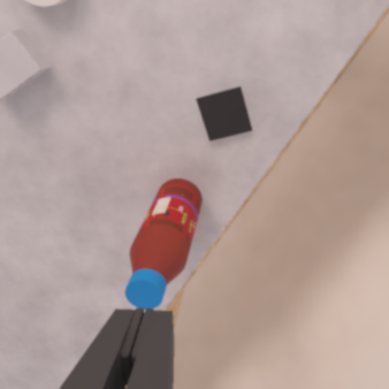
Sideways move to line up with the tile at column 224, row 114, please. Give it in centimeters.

right 1.3

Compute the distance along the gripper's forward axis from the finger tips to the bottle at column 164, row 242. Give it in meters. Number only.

0.180

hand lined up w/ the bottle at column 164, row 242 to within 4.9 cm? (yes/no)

No.

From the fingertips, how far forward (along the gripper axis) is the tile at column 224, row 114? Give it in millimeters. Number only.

286

